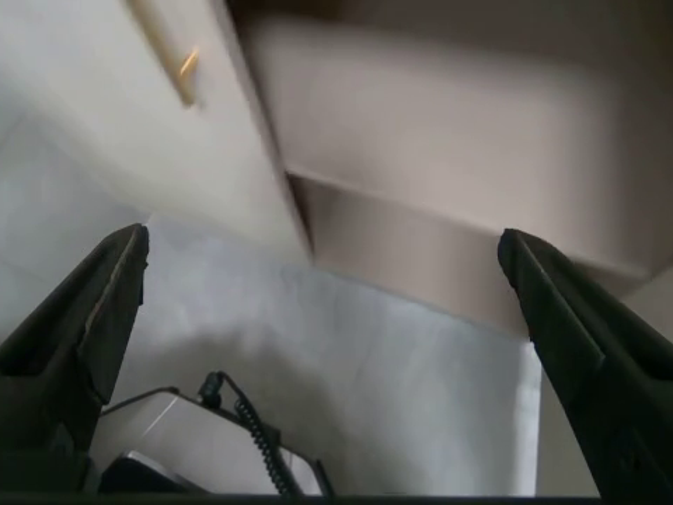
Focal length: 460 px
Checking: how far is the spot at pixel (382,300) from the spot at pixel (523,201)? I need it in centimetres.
42.7
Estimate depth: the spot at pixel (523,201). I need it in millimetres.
508
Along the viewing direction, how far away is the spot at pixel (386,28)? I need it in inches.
23.4
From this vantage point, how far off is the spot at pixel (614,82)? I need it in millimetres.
541
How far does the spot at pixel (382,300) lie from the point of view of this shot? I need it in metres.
0.892
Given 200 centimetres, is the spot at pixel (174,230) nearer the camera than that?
Yes
